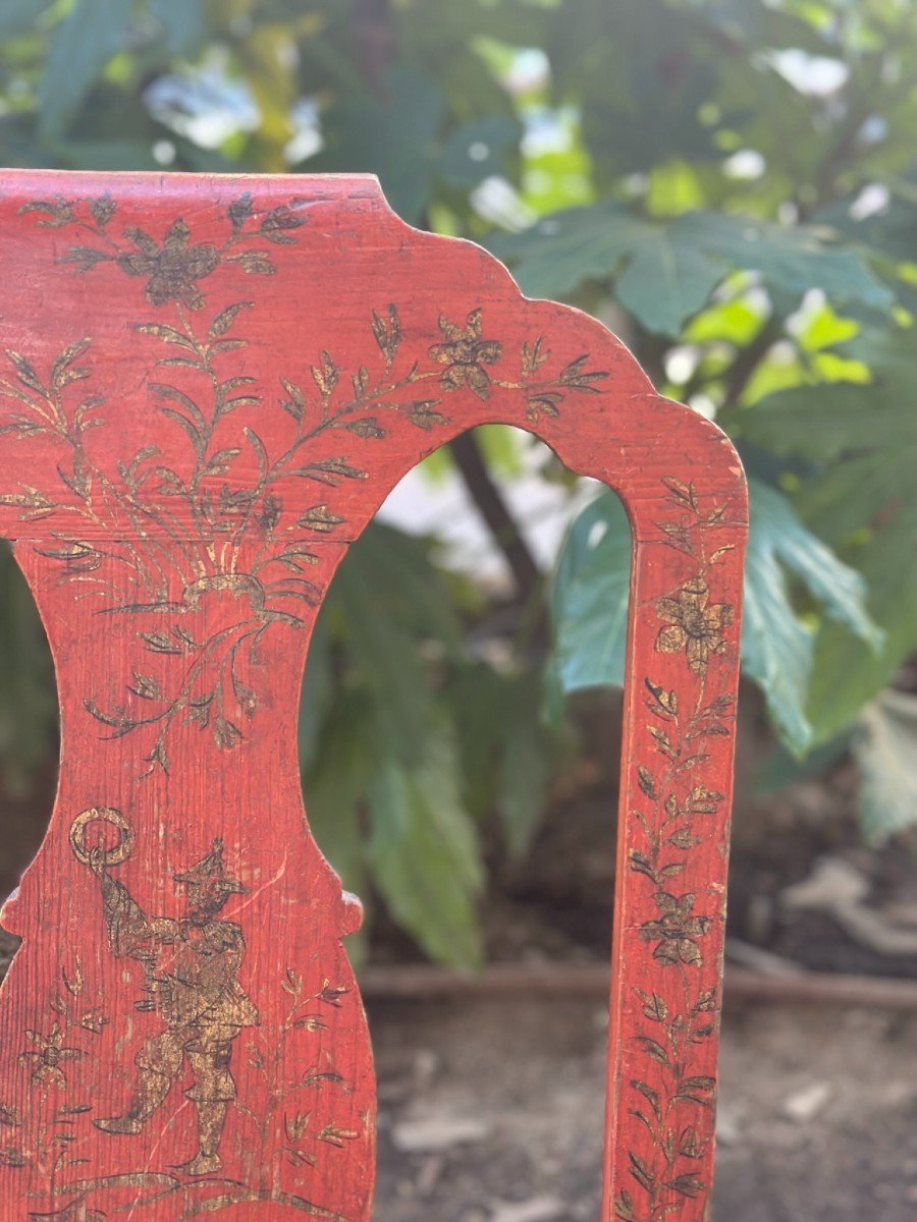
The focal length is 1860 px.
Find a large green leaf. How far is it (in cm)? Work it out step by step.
Location: (678, 259)
Endpoints: (494, 252), (891, 292)
Size in pixels = √((891 − 494)² + (292 − 252)²) = 399 px
Physical size ≈ 25.0 cm
Distance = focal length × physical size / size in pixels = 1860 × 25.0 / 399 = 116.5 cm
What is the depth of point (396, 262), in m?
0.83
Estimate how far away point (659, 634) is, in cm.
85.5
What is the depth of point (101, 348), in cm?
81.8
